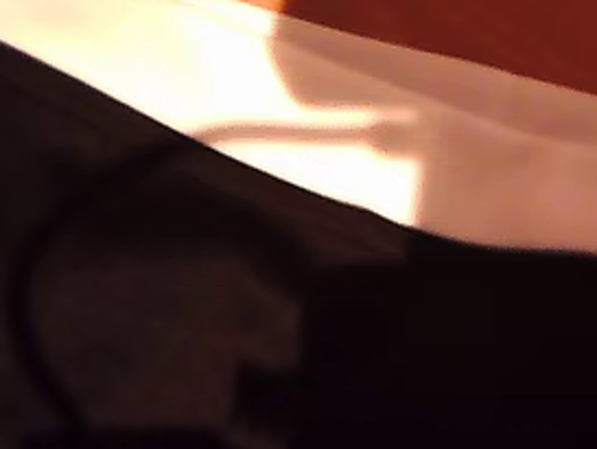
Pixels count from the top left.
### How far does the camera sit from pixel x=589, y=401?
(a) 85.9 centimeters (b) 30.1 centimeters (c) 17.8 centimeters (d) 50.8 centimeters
(c) 17.8 centimeters

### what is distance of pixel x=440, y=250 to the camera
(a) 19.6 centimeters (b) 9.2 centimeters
(a) 19.6 centimeters

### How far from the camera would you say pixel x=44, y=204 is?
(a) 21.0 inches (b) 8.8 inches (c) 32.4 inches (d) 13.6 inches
(b) 8.8 inches

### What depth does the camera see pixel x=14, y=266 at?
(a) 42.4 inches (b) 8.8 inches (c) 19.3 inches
(b) 8.8 inches

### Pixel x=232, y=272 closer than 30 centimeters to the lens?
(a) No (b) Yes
(b) Yes

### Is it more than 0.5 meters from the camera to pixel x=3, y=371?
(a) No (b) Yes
(a) No

